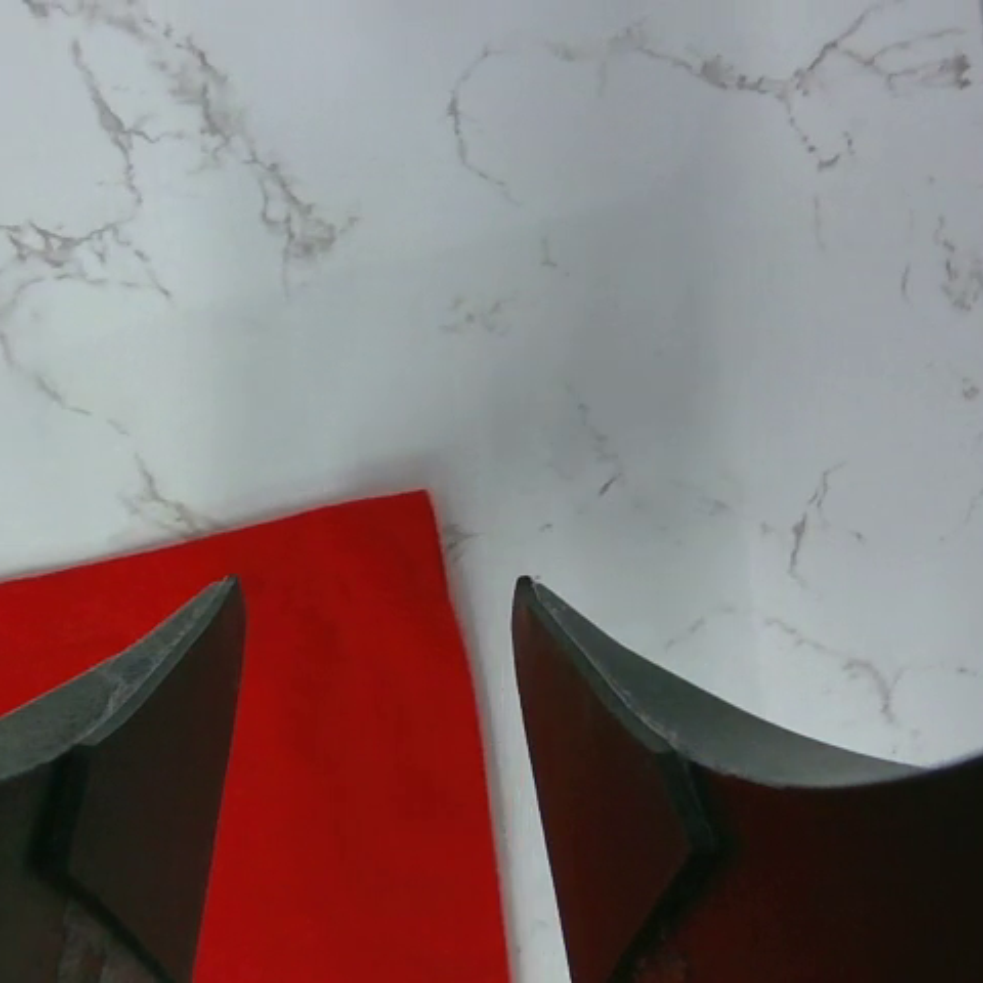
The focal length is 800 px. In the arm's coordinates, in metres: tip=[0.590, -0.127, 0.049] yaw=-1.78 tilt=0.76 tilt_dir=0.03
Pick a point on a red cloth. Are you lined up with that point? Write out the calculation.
Red cloth: pixel (355, 875)
Where the gripper would land if lowered vertically: (406, 568)
Gap right in the image ≈ -0.014 m
Gap up in the image ≈ -0.078 m
Image right, in the arm's axes = (cos(yaw), sin(yaw)) = (cos(-1.78), sin(-1.78)) = (-0.208, -0.978)
Image up, in the arm's axes = (-sin(yaw), cos(yaw)) = (0.978, -0.208)
Move = gap right × image right + gap up × image up = -0.014 × (-0.208, -0.978) + (-0.078) × (0.978, -0.208) = (-0.073, 0.030) m
Target = tip + move = (0.590, -0.127) + (-0.073, 0.030) = (0.517, -0.097) m
Length of the move = √((-0.073)² + 0.030²) = 0.079 m
Lined up (within 0.02 m)? 0.079 ≥ 0.02, so no
